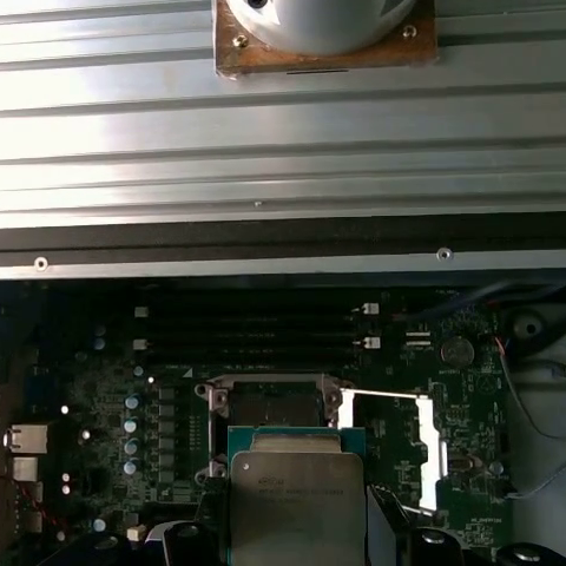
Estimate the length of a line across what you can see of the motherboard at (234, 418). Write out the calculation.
Actual size ≈ 30.3 cm
Edge pixels: (26, 416), (504, 422)
Size in pixels = √((504 − 26)² + (422 − 416)²) = 478 px
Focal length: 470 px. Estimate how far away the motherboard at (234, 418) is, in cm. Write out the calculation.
Distance from the camera = focal length × actual size ÷ size in pixels = 470 × 30.3 ÷ 478 = 29.8 cm
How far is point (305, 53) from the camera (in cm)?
33.4
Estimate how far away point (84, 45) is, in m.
0.346
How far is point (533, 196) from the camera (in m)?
0.319
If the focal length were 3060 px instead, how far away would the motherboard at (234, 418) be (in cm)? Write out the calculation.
Distance from the camera = focal length × actual size ÷ size in pixels = 3060 × 30.3 ÷ 478 = 194.0 cm
